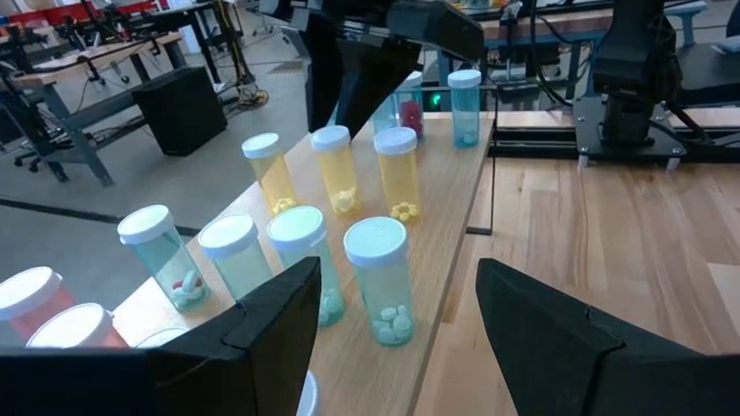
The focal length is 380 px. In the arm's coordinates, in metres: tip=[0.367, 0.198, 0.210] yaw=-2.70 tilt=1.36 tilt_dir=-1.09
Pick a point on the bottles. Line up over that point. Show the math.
Bottles: at (378, 277)
Spot straight below the gripper: below the image
Gap right in the image ~ -0.012 m
Gap up in the image ~ 0.032 m
Image right, in the arm's axes = (cos(yaw), sin(yaw)) = (cos(-2.70), sin(-2.70)) = (-0.904, -0.427)
Image up, in the arm's axes = (-sin(yaw), cos(yaw)) = (0.427, -0.904)
Move = gap right * image right + gap up * image up = -0.012 * (-0.904, -0.427) + 0.032 * (0.427, -0.904) = (0.025, -0.024) m
New position = tip + move = (0.367, 0.198) + (0.025, -0.024) = (0.392, 0.174) m
Distance to move = sqrt(0.025**2 + (-0.024)**2) = 0.035 m
Lined up to begin with (within 0.02 m)? 0.035 >= 0.02, so no
